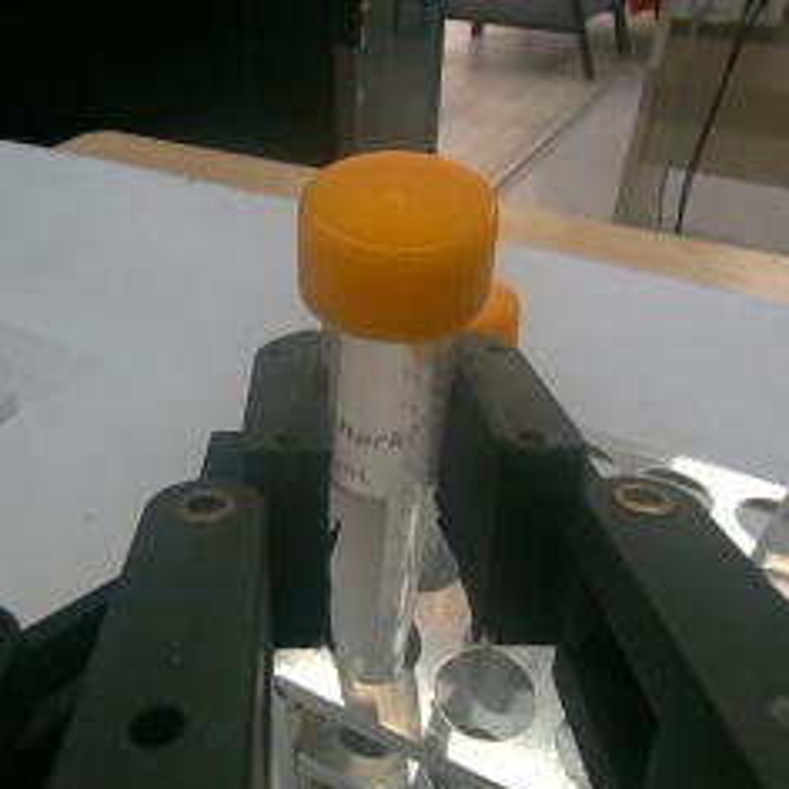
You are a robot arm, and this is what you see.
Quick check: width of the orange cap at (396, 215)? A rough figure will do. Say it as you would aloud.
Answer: Two centimetres
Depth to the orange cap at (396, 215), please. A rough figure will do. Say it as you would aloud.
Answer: Seven centimetres
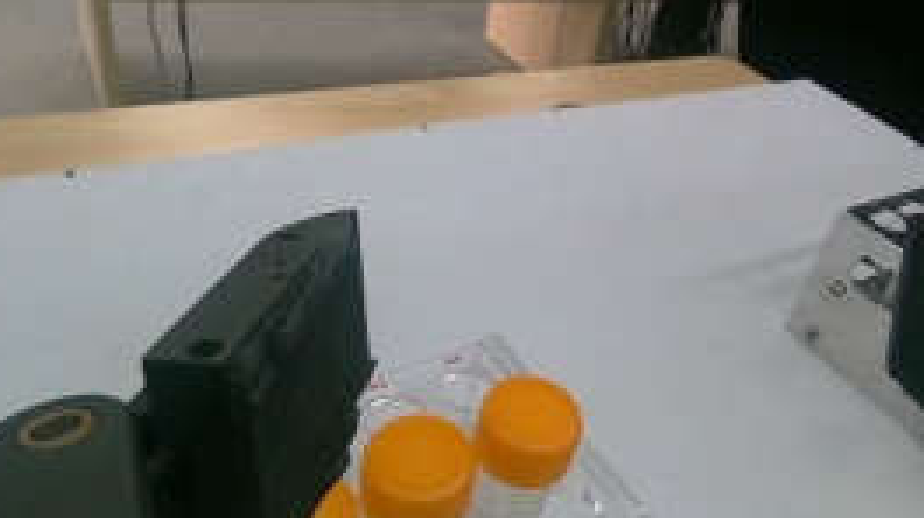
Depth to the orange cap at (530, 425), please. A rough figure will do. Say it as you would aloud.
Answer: Fifteen centimetres
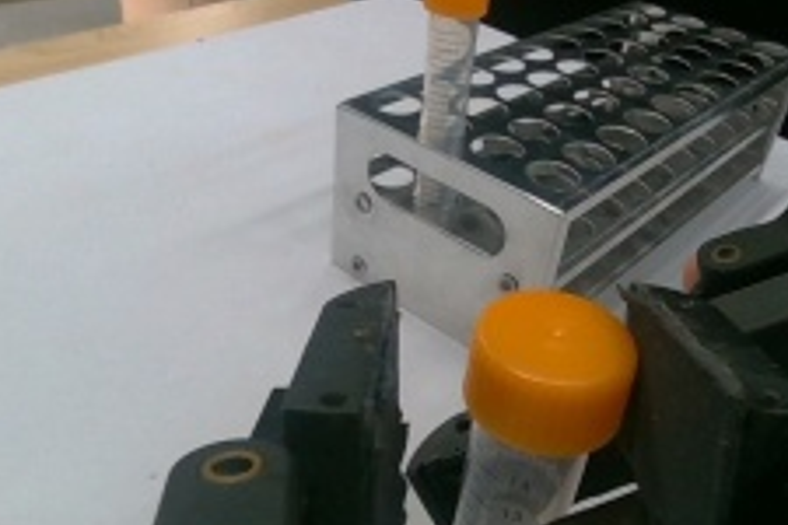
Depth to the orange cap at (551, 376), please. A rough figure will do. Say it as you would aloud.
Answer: Nine centimetres
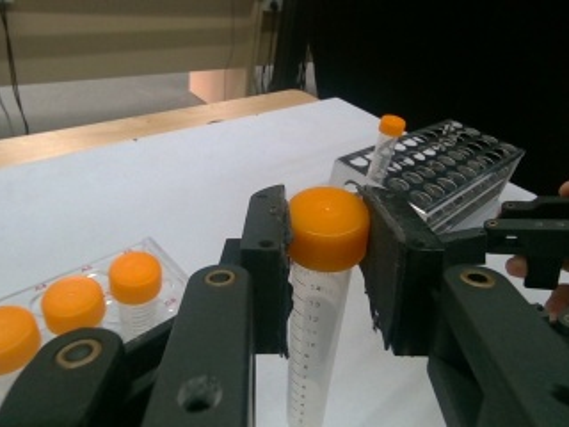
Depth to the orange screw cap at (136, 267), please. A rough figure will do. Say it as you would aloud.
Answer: Sixteen centimetres
